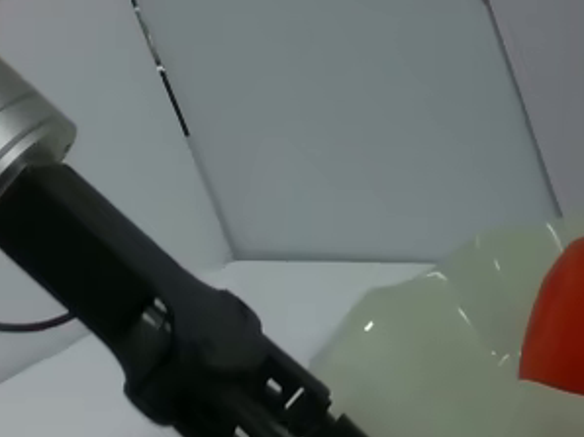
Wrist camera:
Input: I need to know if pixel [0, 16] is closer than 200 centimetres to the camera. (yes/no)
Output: yes
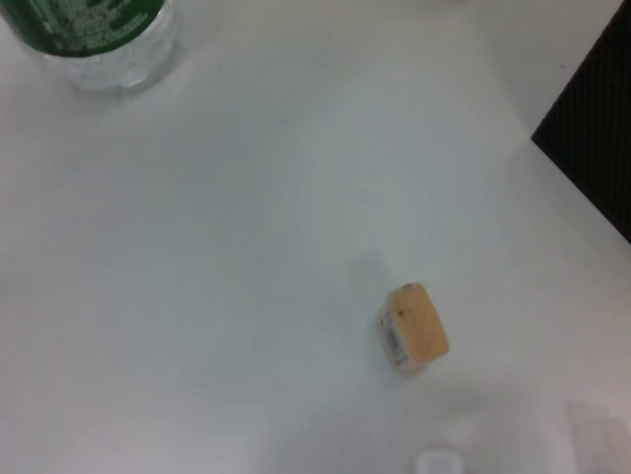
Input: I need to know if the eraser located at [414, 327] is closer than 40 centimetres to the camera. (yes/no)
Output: yes
